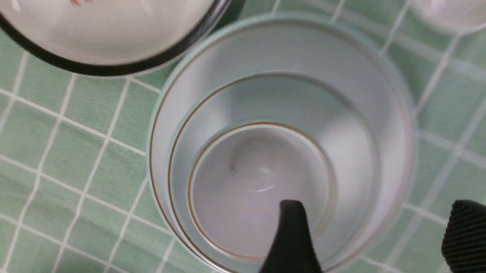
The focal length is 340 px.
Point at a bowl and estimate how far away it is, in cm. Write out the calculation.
Location: (98, 38)
Endpoints: (11, 38), (201, 38)
Apparent size = 201 − 11 = 190 px
Physical size ≈ 12.0 cm
Depth = focal length × physical size ÷ apparent size = 340 × 12.0 ÷ 190 = 21.5 cm
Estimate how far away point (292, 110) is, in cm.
22.5
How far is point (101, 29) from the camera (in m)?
0.222
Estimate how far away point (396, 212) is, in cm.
22.8
